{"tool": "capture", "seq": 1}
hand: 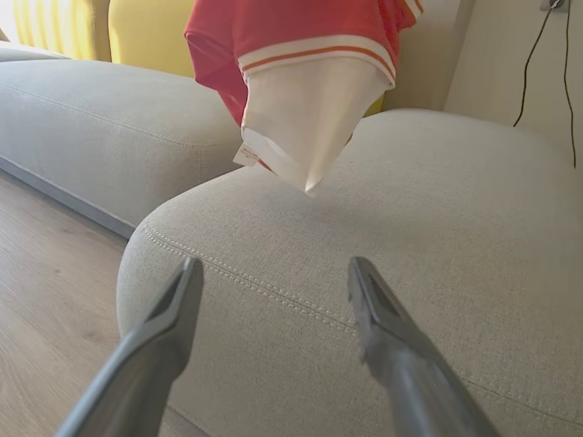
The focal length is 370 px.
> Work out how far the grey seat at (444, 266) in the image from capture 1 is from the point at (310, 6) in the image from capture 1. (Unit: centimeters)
about 27.7 cm
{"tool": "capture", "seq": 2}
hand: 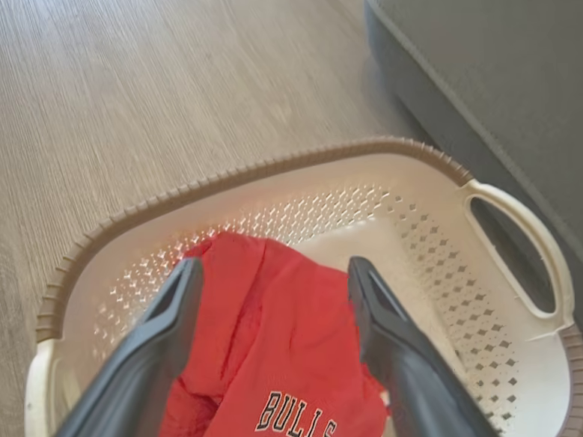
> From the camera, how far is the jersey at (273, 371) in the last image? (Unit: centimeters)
about 24.4 cm
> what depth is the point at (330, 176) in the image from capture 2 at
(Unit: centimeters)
about 28.6 cm
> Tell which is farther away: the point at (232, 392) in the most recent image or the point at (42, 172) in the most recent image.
the point at (42, 172) in the most recent image
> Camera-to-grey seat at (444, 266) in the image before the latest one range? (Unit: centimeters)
about 37.5 cm
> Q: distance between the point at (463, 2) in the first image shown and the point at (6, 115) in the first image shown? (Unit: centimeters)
about 144.3 cm
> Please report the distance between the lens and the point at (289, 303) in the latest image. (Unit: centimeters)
about 27.0 cm
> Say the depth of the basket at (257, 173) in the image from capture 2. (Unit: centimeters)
about 24.9 cm
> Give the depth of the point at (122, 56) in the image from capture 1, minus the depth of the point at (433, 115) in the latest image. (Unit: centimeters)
112.1 cm
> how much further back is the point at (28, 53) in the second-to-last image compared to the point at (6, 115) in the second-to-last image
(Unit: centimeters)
about 43.9 cm
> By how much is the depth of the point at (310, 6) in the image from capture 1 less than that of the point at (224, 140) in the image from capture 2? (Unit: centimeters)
12.5 cm
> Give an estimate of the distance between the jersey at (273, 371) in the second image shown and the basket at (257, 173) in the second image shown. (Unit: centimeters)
about 13.4 cm
